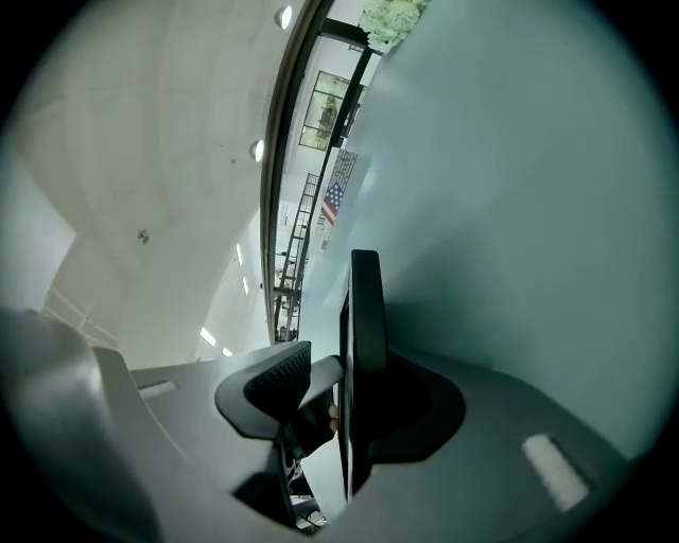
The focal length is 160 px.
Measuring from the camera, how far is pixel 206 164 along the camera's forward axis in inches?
105.80

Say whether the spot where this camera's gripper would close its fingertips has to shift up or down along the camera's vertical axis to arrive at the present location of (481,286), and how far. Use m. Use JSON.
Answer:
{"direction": "up", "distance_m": 0.044}

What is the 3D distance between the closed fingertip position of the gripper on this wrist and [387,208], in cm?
11.9

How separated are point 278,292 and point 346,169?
1049 millimetres

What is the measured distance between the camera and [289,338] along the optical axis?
200.9 centimetres

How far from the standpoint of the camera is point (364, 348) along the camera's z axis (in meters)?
0.068

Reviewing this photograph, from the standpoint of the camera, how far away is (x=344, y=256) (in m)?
0.241

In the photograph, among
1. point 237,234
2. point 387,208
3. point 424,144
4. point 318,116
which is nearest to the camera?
point 424,144

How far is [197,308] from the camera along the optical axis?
2073 millimetres

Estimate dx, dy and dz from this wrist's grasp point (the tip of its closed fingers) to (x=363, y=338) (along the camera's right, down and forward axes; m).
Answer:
(0.018, -0.018, -0.036)

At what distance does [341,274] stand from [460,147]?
0.208 meters

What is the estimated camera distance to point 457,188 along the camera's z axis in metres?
0.068

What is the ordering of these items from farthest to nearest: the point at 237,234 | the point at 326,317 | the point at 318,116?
the point at 318,116 > the point at 237,234 > the point at 326,317

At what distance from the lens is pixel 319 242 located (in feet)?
1.248

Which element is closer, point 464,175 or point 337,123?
point 464,175

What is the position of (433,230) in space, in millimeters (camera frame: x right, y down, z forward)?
(54, -19, 83)

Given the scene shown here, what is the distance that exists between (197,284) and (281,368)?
3267mm

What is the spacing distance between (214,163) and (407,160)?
15.749 feet

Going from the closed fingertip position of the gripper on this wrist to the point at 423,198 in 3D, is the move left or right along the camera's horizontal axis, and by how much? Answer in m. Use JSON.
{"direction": "right", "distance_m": 0.062}

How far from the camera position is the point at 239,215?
3620 millimetres

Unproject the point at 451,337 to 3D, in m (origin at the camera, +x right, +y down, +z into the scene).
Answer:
(0.051, 0.034, 0.060)

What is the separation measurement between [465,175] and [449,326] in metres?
0.076

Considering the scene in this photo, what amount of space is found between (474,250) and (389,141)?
0.156m

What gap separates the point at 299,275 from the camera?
103.1cm

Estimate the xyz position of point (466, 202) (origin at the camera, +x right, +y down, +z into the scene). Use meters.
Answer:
(0.062, -0.030, 0.063)

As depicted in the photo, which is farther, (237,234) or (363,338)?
(237,234)

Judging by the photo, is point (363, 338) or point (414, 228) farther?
point (414, 228)
